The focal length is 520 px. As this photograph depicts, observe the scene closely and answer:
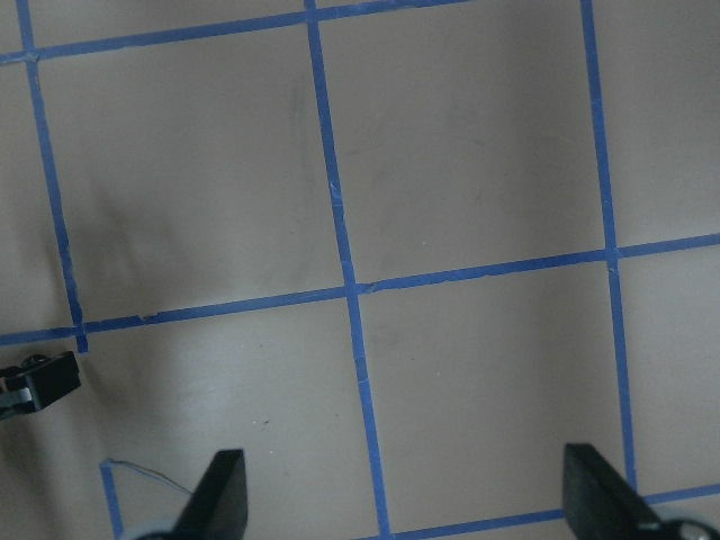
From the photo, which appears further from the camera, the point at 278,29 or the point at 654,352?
the point at 654,352

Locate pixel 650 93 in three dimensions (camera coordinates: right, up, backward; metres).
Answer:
(0.254, 0.155, -0.460)

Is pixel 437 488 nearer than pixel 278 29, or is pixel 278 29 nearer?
pixel 278 29

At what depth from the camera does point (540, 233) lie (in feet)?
1.541

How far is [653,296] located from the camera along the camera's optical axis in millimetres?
478

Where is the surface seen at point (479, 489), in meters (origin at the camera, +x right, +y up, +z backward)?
(0.111, -0.207, -0.493)

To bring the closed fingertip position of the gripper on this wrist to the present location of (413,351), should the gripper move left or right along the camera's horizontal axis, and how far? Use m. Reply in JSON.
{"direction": "right", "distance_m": 0.035}

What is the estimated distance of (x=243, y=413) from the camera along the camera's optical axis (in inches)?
18.89

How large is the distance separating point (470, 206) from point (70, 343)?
0.380 metres

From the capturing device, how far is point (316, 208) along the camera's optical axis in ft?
1.520

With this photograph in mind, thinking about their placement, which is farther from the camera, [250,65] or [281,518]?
[281,518]

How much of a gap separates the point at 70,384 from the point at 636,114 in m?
0.522

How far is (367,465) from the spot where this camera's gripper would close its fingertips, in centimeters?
35.0

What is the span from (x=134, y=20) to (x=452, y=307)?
371mm

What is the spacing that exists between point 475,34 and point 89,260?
0.391 meters

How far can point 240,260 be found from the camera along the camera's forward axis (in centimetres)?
46.6

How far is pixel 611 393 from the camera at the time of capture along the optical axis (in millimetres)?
486

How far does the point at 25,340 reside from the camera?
0.468 meters

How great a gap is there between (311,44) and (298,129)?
2.87 inches

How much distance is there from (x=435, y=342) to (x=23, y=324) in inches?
14.62

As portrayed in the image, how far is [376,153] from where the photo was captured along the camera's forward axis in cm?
46.0

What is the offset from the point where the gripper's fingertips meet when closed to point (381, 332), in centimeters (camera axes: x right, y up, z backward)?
(0.6, 0.1, -31.5)

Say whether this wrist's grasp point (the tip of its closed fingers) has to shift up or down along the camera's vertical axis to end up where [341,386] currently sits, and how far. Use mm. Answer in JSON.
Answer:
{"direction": "down", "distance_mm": 49}

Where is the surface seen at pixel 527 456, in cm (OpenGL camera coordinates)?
(15.4, -17.5, -49.0)

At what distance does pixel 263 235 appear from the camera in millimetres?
465
